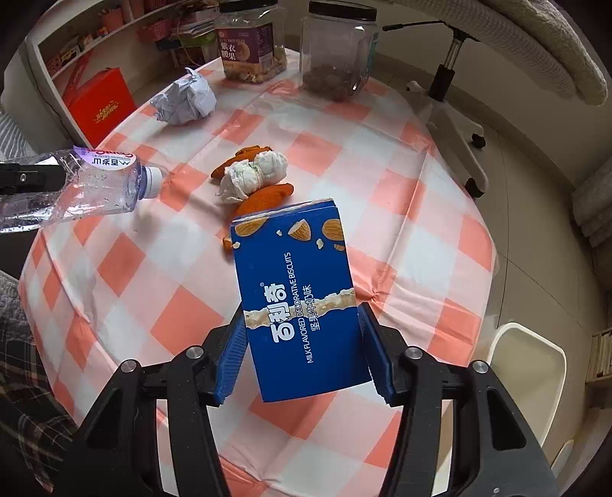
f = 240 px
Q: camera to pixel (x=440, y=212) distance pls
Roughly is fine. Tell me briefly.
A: Its depth is about 24 centimetres.
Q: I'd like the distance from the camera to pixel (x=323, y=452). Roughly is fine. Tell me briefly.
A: Approximately 15 centimetres.
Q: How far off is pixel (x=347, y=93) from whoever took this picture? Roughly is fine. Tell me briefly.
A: Close to 31 centimetres.
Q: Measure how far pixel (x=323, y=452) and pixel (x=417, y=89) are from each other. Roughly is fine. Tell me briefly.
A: Around 102 centimetres.
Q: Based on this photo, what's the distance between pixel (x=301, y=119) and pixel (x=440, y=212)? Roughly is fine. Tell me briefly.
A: About 22 centimetres, straight-line.
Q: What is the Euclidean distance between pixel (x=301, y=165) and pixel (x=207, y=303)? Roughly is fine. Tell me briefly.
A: It's about 18 centimetres.
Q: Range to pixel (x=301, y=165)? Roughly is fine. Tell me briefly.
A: 26 centimetres or so.
